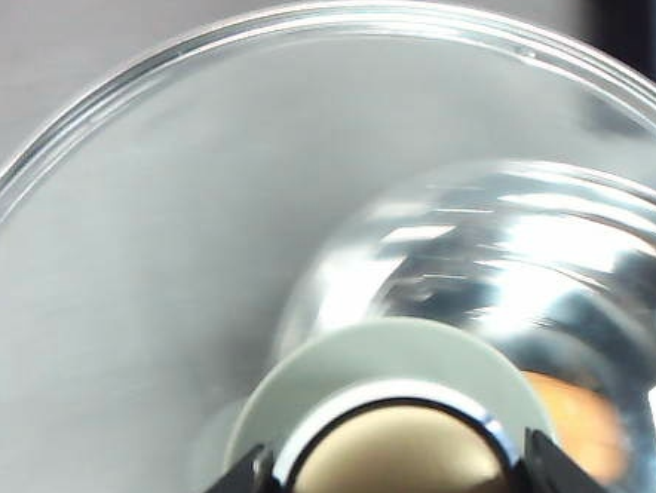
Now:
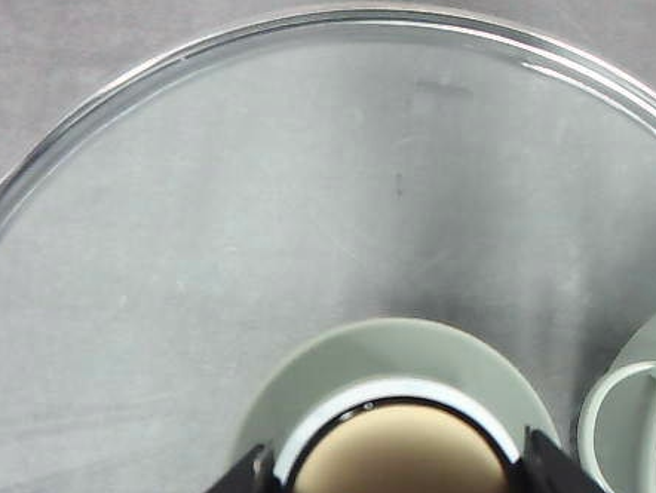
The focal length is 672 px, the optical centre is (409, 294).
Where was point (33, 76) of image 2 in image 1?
out of view
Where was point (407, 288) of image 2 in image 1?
[109, 397]
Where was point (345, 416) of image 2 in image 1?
moved
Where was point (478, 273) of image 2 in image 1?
[175, 353]
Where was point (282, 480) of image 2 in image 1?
on the gripper
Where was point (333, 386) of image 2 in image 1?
moved
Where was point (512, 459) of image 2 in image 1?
on the gripper
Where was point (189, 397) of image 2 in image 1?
out of view
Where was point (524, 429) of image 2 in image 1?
on the gripper
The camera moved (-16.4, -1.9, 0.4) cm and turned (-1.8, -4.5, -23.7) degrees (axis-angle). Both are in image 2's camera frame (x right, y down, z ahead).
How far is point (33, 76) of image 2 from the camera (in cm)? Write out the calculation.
Match in image 1: out of view, so can't triangulate
Depth ~ 46.0 cm
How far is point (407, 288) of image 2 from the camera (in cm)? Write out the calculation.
Match in image 1: (109, 397)
Lens distortion: small
Corrected for the turn = (109, 397) rotated by (1.8, 4.5, 23.7) degrees = (158, 259)
Shift in x = 158 - 407 = -249 px
Pixels from centre = 158 - 409 = -251 px
Depth = (focal length * move right - pixels from centre * move ahead) / shift = (672 * (-16.4) - (-251) * 0.4) / (-249) = (-11020.8 - (-100.4)) / (-249) = -10920.4 / (-249) = 43.9 cm
